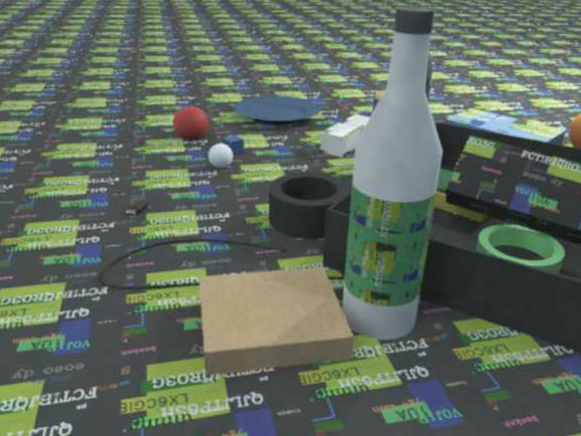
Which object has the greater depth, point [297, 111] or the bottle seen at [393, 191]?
point [297, 111]
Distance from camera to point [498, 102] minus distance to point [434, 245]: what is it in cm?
75.4 centimetres
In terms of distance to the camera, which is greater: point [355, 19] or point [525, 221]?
point [355, 19]
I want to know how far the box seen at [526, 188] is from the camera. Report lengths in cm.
67.6 centimetres
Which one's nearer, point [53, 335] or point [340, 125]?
point [53, 335]
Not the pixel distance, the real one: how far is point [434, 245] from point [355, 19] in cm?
218.3 centimetres
